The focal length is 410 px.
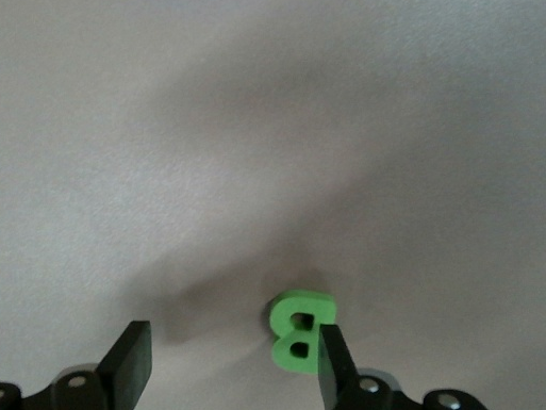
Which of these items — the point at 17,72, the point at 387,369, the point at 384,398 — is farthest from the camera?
the point at 387,369

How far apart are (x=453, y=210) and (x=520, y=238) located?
0.097ft

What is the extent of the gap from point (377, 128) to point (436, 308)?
7.6 centimetres

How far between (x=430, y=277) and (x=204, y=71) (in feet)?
0.391

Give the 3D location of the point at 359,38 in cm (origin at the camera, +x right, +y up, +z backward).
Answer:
(3.2, 6.2, -15.3)

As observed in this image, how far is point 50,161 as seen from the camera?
0.509 feet

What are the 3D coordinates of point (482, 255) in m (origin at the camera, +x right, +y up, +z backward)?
(0.083, -0.020, -0.166)

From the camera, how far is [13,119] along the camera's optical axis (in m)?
0.152

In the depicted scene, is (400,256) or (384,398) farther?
(400,256)

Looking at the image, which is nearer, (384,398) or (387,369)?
(384,398)

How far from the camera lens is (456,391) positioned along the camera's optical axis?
0.356 ft

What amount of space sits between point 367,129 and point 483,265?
7.2cm

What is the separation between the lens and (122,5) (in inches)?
5.83

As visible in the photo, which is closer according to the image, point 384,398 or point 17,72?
point 384,398

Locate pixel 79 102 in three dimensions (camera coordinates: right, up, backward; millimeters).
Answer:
(-73, 39, -152)

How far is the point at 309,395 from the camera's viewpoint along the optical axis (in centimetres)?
17.2

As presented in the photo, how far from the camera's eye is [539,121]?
0.159m

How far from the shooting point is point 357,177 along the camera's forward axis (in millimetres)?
160

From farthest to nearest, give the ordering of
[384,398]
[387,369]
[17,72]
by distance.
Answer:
[387,369]
[17,72]
[384,398]

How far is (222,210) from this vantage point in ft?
0.525

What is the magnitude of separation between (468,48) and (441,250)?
0.078m

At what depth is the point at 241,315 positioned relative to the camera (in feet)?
0.546

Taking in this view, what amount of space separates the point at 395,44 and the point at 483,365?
5.28 inches
